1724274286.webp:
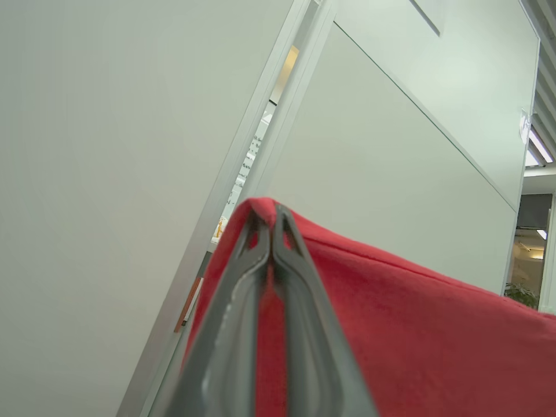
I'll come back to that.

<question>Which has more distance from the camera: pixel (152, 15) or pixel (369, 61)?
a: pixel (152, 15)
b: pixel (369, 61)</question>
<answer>b</answer>
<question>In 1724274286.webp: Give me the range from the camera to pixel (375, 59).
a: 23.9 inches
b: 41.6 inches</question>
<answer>a</answer>
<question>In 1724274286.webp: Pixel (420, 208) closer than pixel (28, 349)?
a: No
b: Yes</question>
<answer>a</answer>
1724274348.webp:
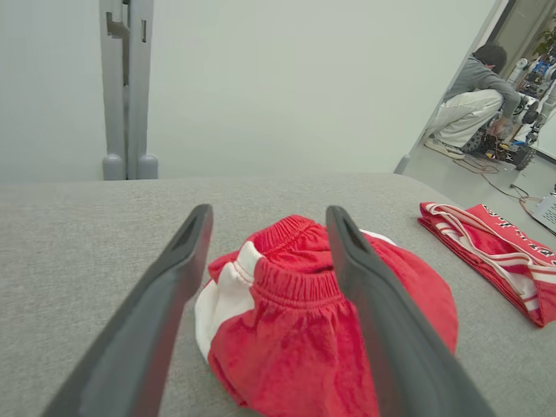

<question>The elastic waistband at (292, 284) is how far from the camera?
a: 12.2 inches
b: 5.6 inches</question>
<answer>b</answer>
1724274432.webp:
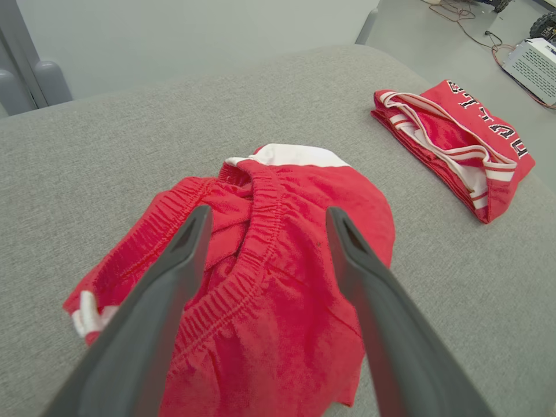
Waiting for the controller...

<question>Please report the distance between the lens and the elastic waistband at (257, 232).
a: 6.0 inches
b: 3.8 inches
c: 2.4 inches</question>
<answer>a</answer>
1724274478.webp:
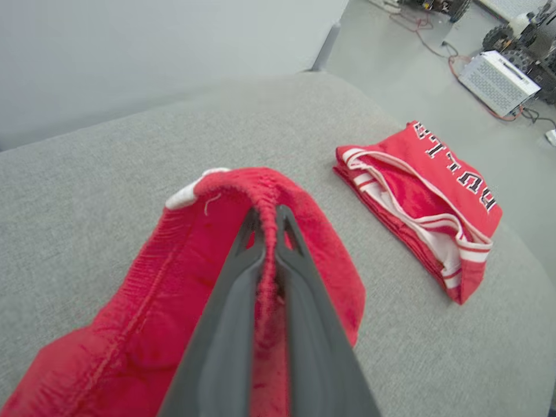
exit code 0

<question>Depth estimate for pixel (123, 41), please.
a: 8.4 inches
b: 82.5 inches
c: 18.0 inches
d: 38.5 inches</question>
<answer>c</answer>
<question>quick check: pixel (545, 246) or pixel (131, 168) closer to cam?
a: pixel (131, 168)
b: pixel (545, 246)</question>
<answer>a</answer>
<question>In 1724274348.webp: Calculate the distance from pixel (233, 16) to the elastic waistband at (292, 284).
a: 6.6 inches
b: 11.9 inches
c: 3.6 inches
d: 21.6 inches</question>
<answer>d</answer>
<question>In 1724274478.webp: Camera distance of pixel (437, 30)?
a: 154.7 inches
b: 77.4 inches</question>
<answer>b</answer>
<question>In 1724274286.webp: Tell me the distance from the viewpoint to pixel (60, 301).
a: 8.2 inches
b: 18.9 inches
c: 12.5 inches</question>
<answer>c</answer>
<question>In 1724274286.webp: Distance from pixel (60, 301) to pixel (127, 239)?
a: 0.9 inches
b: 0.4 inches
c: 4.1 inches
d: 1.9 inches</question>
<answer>c</answer>
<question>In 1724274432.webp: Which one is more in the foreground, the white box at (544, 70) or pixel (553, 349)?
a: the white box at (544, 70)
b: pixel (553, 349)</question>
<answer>b</answer>
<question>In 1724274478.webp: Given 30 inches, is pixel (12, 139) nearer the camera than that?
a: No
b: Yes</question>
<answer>b</answer>
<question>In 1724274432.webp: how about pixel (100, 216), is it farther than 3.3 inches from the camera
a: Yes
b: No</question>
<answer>a</answer>
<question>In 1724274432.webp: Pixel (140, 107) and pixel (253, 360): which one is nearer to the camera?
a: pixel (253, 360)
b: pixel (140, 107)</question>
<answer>a</answer>
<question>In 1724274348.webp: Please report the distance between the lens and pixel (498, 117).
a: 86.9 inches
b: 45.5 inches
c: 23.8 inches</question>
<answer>a</answer>
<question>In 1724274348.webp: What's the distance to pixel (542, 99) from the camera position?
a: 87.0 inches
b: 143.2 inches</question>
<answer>a</answer>
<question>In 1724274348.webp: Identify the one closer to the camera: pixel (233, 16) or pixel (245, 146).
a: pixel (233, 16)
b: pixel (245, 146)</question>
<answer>a</answer>
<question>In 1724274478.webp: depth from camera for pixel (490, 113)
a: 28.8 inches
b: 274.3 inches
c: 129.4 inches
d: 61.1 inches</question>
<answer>d</answer>
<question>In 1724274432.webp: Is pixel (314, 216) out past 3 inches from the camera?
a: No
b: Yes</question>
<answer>b</answer>
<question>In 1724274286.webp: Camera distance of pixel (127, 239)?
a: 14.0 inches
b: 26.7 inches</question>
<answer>a</answer>
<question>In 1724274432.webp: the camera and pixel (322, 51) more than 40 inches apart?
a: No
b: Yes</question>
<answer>a</answer>
